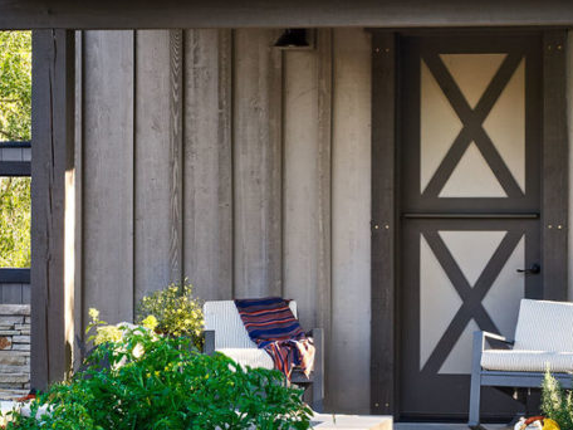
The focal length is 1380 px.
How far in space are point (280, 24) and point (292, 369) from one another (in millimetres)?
2007

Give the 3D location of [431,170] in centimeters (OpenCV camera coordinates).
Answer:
(90, -28, 855)

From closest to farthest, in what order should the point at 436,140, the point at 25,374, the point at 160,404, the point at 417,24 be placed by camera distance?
the point at 160,404 → the point at 417,24 → the point at 436,140 → the point at 25,374

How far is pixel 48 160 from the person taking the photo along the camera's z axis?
25.2 feet

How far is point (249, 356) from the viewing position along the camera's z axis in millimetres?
7782

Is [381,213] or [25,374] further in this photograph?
[25,374]

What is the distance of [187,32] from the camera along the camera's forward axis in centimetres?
866

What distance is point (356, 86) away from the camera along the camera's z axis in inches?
334

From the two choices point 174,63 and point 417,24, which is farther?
point 174,63

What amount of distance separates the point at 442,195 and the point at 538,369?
1.39m

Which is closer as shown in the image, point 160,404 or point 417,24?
point 160,404

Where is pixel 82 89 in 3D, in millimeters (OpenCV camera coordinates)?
(-1287, -793, 8827)

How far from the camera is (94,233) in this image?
8798 mm

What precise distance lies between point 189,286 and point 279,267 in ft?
1.87

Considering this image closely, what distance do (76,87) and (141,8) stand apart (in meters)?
1.18

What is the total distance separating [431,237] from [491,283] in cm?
47

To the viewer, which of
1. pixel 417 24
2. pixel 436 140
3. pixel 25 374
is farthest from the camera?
pixel 25 374

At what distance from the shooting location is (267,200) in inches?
337

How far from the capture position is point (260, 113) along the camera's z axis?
339 inches

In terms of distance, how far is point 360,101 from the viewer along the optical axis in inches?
334

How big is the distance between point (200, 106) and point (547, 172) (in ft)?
7.21

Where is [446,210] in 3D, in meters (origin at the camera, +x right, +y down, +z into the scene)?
(0.99, -0.03, 8.51)

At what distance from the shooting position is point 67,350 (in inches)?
304
